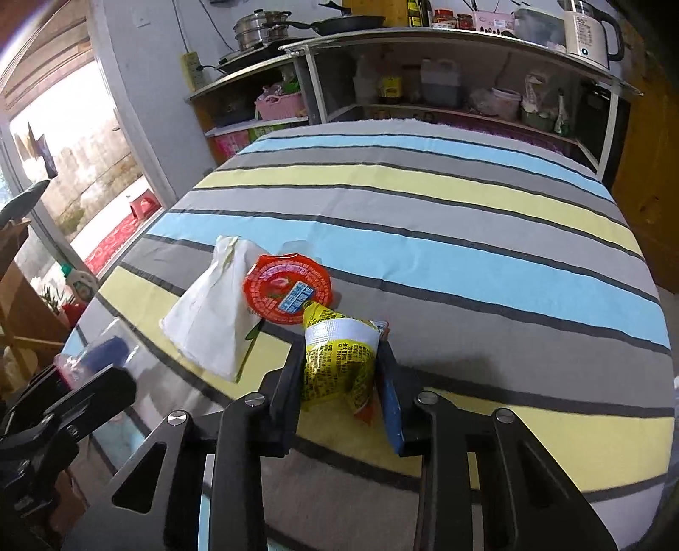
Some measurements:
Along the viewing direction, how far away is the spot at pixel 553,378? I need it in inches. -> It's 3.8 in away.
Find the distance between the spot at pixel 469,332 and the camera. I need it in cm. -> Close to 12.8 cm.
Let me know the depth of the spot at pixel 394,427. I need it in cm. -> 7.2 cm from the camera.
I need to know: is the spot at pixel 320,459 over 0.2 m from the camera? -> No
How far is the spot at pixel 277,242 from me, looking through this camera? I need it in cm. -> Close to 20.4 cm.
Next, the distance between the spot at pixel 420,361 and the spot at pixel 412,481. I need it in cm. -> ~6.1 cm
